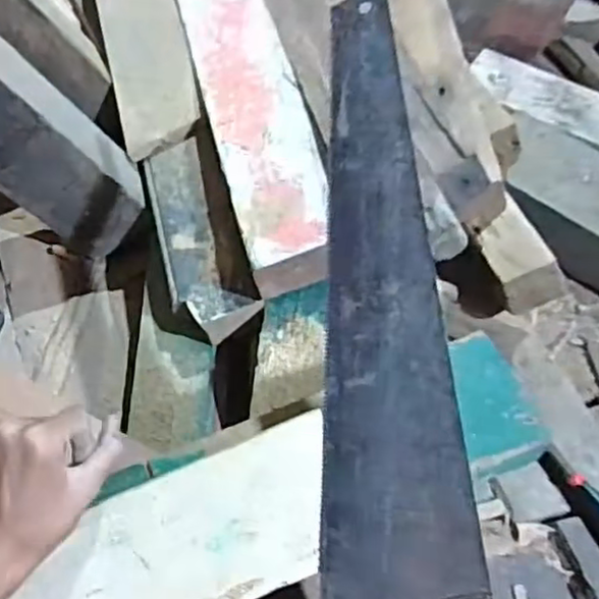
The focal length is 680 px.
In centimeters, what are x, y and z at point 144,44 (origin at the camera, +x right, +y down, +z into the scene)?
(-21.4, -33.1, 92.6)

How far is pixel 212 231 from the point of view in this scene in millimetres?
776

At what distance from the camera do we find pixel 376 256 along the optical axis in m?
0.499

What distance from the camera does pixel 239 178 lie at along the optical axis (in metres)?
0.748

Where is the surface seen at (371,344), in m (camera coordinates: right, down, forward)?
(0.043, 0.035, 0.490)

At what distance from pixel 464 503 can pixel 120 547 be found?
233mm

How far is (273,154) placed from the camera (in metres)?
0.764

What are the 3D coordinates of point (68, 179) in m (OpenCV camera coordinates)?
(-0.272, -0.137, 0.776)

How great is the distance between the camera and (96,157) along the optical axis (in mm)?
775

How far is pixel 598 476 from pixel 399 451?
486 millimetres

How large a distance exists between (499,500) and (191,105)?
1.936 ft

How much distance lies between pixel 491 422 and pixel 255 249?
27.1 centimetres

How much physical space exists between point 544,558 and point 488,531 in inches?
2.39

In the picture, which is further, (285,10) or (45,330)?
(285,10)

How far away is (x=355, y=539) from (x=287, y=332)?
0.254 m

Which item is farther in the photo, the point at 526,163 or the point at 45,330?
the point at 526,163

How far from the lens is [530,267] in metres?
0.815

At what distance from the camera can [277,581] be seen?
471 mm

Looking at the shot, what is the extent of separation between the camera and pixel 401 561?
0.468m

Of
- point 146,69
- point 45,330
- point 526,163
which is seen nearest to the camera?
point 45,330

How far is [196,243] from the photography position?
0.771 metres

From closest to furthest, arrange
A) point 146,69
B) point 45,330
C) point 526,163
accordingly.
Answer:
point 45,330
point 146,69
point 526,163
